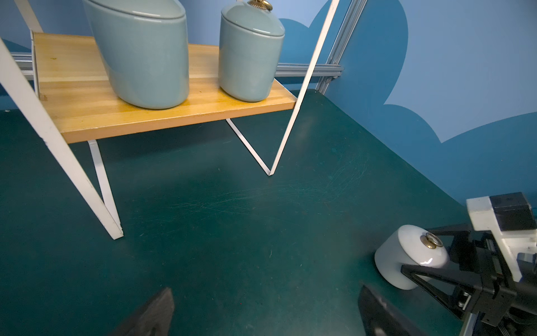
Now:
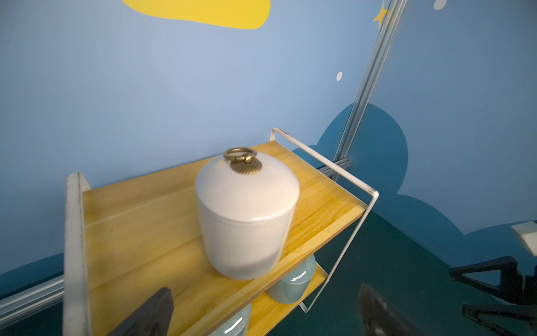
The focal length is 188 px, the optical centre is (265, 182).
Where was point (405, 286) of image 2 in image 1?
[376, 177]
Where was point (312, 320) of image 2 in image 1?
[276, 182]
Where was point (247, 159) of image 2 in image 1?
moved
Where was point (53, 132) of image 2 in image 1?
out of view
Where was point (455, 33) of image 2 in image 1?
out of view
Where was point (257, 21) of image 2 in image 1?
out of view
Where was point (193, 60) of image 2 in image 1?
out of view
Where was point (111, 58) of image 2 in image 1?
out of view
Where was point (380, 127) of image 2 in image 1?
[382, 19]
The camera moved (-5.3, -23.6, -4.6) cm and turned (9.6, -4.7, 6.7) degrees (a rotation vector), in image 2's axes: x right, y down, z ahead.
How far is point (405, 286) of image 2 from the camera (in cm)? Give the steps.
In image 1: (376, 177)
Lens distortion: small, but non-square pixels can throw off triangulation
Depth ≈ 52.0 cm
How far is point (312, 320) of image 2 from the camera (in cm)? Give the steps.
In image 1: (276, 182)
Lens distortion: small, but non-square pixels can throw off triangulation
Depth ≈ 43.2 cm
